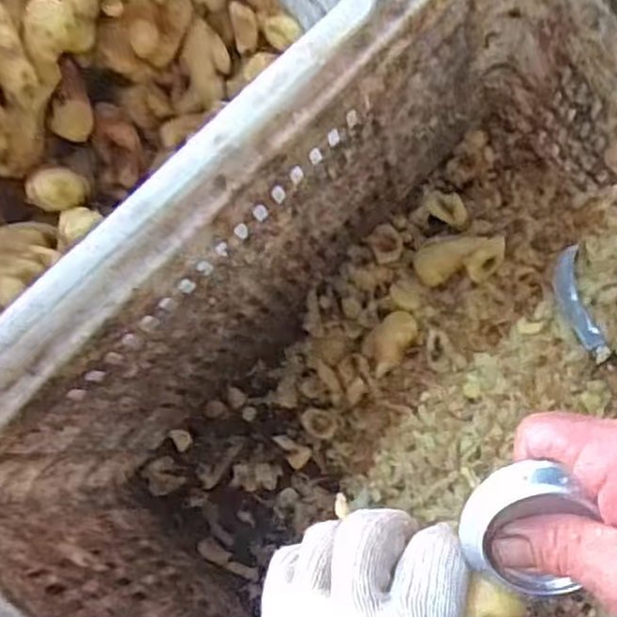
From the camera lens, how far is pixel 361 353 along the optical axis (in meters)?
0.653

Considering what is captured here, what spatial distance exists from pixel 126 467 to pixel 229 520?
0.329 feet

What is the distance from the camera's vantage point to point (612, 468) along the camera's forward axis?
21.5cm

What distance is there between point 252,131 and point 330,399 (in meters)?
0.292

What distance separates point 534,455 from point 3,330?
0.302m

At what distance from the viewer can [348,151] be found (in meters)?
0.512

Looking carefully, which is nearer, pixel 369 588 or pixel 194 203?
pixel 369 588

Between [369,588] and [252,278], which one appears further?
[252,278]

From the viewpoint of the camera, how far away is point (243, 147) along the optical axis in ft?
1.428

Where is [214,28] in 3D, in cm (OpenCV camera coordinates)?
(-6.5, -21.1, 64.9)

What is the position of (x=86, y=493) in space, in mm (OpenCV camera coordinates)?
(-175, 154, 607)

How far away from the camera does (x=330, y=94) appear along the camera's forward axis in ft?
1.443

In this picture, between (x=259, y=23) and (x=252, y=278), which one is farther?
(x=259, y=23)

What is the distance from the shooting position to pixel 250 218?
0.477 m

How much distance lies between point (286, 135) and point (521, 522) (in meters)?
0.272

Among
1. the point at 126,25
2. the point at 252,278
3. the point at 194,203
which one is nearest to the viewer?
the point at 194,203

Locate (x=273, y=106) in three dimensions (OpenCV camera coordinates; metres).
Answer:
(-0.014, -0.104, 0.432)

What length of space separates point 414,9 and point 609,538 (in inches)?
12.83

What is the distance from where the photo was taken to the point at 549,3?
19.29 inches

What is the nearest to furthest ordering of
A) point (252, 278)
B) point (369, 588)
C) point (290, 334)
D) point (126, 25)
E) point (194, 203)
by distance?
point (369, 588) < point (194, 203) < point (252, 278) < point (126, 25) < point (290, 334)

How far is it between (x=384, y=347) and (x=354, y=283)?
72mm

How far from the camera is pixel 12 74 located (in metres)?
0.574

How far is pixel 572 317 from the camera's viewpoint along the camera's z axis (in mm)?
613
